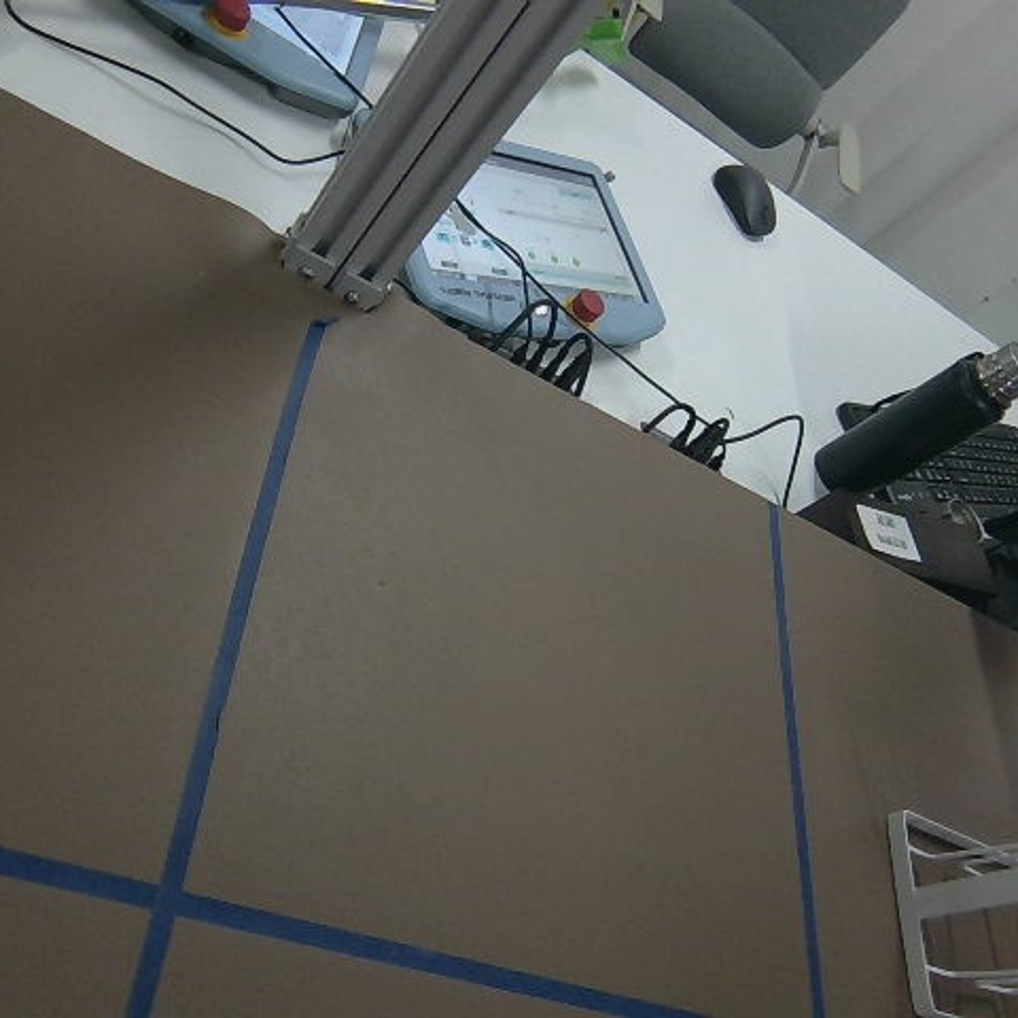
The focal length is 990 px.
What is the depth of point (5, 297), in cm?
49.9
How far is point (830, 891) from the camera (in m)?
0.631
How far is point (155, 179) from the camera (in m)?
0.590
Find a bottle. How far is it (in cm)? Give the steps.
Location: (972, 393)
Opposite edges: (911, 390), (945, 449)
Size in the image = sqrt((945 - 911)**2 + (449 - 390)**2) = 68 px
True size ~ 6.7 cm
Distance from the camera = focal length * true size / size in the image = 990 * 6.7 / 68 = 97.5 cm
